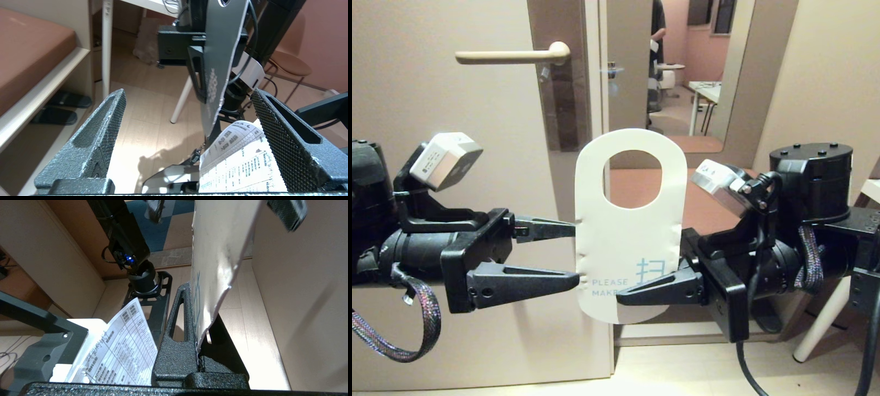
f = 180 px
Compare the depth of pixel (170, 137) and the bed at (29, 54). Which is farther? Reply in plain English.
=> That's pixel (170, 137).
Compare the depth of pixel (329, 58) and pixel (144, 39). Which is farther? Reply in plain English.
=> That's pixel (329, 58).
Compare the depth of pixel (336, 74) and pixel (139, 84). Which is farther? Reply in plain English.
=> That's pixel (336, 74).
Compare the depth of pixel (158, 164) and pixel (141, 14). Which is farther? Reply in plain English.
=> That's pixel (141, 14).
